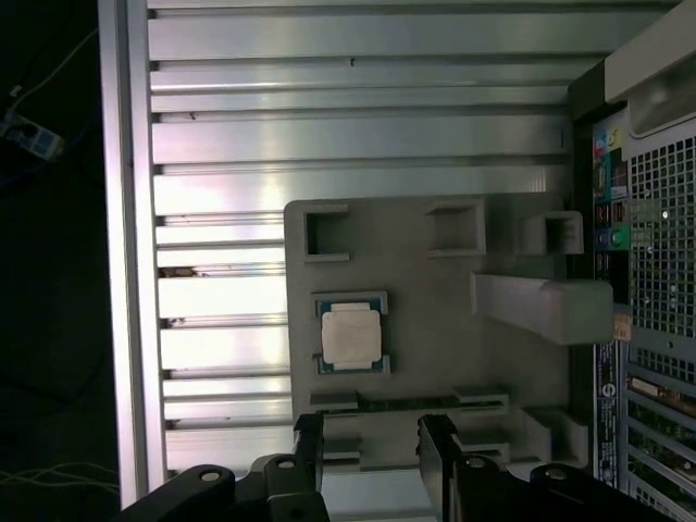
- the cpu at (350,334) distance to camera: 31.4 centimetres
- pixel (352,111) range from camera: 33.2 centimetres
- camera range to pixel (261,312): 33.3 centimetres
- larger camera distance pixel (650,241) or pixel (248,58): pixel (248,58)
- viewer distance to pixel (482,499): 9.9 centimetres
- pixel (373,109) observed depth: 33.2 centimetres
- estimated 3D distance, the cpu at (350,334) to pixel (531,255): 14.3 centimetres
